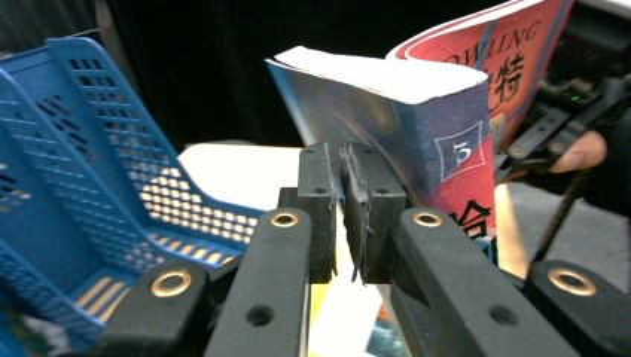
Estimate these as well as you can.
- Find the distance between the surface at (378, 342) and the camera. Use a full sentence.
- The surface at (378, 342) appears at a camera distance of 274 millimetres.
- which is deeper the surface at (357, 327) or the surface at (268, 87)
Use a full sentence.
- As for the surface at (357, 327) and the surface at (268, 87), the farther away is the surface at (268, 87).
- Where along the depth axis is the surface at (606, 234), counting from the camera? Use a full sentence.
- The z-distance from the camera to the surface at (606, 234) is 1165 millimetres.
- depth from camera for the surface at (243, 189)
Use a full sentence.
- In camera coordinates, the surface at (243, 189) has a depth of 545 millimetres.
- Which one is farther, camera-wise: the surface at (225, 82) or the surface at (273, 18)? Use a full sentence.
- Depth comparison of the surface at (225, 82) and the surface at (273, 18): the farther is the surface at (225, 82).
